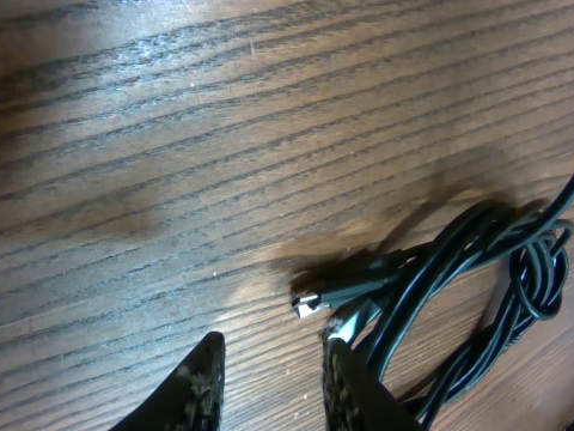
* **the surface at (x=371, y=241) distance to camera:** 15.7 centimetres.
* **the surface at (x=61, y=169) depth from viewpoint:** 9.2 centimetres.
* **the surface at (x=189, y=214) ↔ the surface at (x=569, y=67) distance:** 18.5 centimetres.
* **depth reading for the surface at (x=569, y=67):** 18.0 centimetres.
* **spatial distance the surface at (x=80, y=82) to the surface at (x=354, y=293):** 11.5 centimetres.
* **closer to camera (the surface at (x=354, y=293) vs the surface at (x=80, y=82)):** The surface at (x=80, y=82).
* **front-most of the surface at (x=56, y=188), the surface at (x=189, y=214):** The surface at (x=56, y=188).
